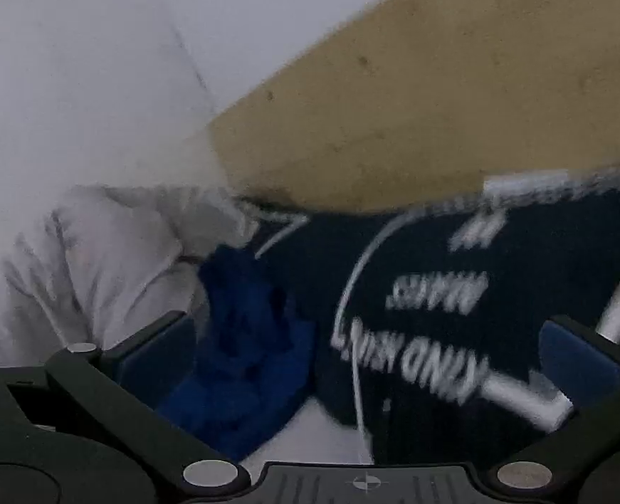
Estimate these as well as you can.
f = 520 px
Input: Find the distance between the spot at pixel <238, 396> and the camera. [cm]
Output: Approximately 70.1 cm.
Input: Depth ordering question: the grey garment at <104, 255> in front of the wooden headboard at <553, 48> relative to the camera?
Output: No.
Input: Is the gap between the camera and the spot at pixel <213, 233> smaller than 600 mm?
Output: No.
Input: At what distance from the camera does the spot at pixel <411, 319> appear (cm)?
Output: Approximately 45.3 cm.
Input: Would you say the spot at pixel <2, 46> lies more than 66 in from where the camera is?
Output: No.
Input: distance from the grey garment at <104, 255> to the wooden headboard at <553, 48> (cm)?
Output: Approximately 75.2 cm.
